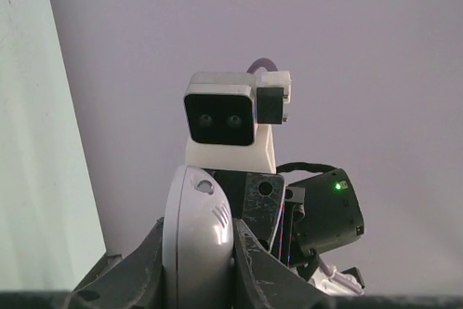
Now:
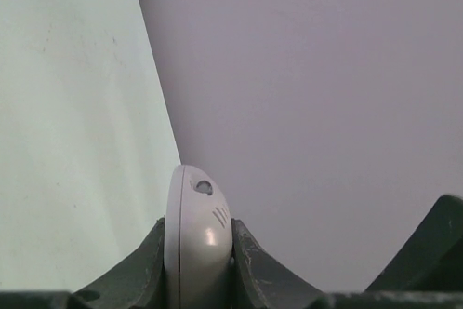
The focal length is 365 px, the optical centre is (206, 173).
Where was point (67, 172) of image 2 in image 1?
out of view
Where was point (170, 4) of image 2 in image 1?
out of view
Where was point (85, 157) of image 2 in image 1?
out of view
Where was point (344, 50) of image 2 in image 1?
[247, 46]
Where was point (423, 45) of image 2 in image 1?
[313, 51]
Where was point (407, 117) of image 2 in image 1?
[296, 114]
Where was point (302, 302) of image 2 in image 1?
on the gripper
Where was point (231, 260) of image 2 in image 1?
on the gripper
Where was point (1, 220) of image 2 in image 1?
out of view
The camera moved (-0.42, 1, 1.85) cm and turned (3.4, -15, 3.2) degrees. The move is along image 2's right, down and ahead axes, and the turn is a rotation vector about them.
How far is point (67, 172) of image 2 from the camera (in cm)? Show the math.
Same point in image 1: out of view, so can't triangulate
Depth by eye: about 40.5 cm
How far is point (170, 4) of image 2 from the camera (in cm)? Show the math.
Same point in image 1: out of view, so can't triangulate
Depth by eye: about 83.0 cm
